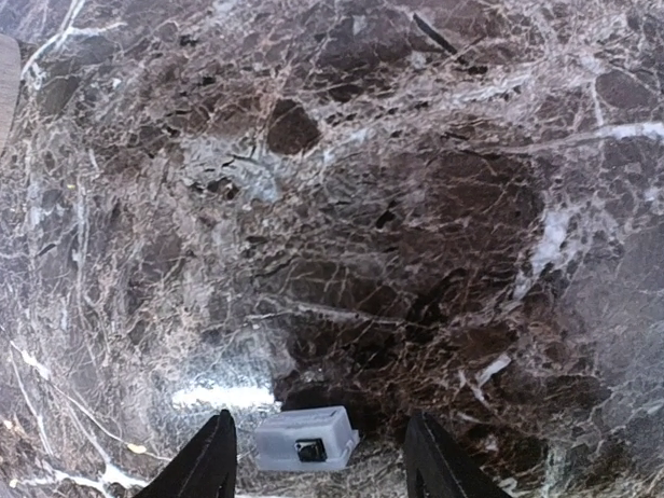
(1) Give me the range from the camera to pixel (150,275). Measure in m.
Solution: Maybe 0.117 m.
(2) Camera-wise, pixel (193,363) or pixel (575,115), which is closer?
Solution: Looks like pixel (575,115).
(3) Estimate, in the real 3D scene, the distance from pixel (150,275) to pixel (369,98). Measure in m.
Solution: Looks like 0.091 m.
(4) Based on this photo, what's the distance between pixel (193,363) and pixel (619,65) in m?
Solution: Roughly 0.164 m in a straight line.
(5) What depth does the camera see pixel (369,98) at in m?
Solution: 0.094 m from the camera.
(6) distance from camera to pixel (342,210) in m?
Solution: It's roughly 0.099 m from the lens.
